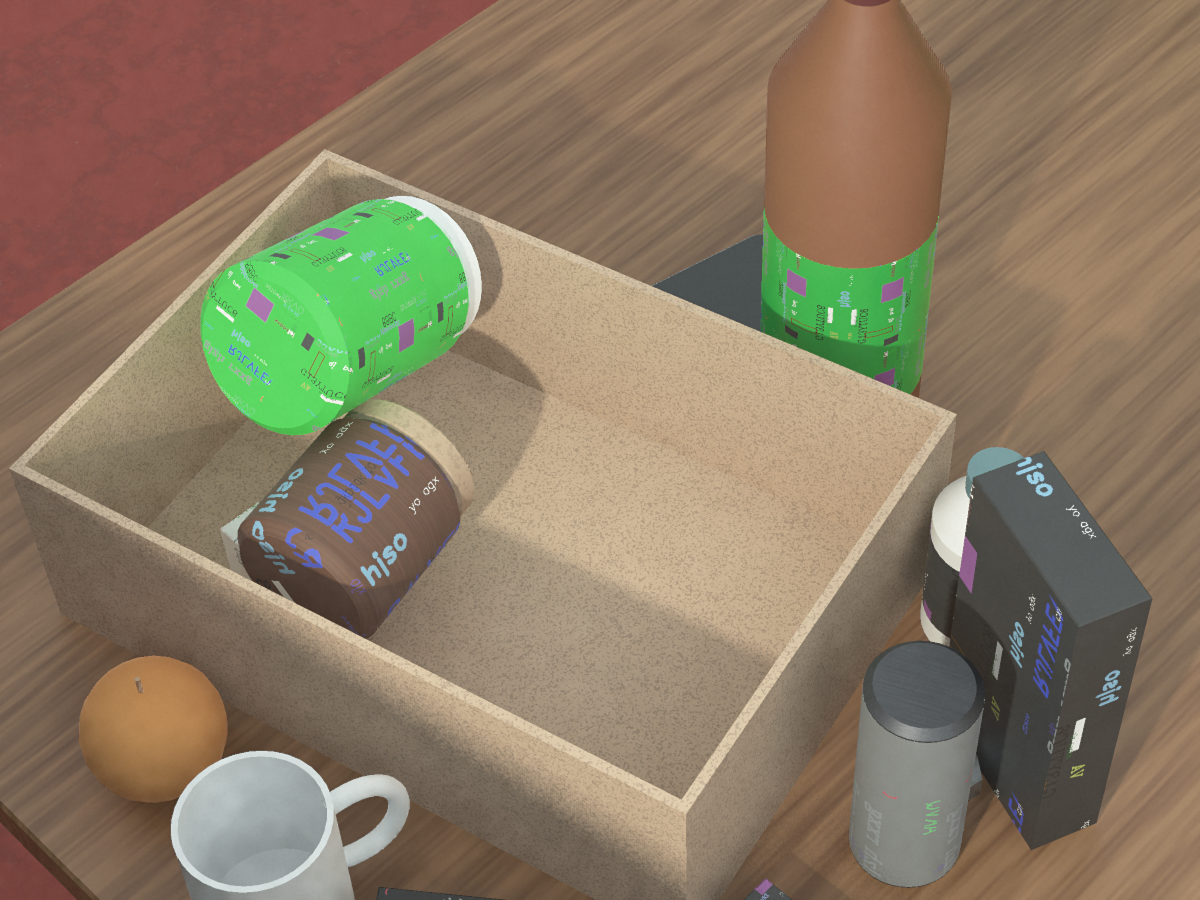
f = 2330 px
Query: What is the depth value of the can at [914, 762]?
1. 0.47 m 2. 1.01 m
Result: 2.
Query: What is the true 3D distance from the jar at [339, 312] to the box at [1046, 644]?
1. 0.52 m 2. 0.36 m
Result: 2.
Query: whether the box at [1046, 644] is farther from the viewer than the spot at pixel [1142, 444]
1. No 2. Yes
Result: 1.
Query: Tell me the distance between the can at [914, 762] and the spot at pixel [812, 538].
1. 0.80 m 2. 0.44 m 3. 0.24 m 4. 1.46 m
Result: 3.
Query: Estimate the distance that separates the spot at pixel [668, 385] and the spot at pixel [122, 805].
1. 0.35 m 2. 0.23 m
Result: 1.
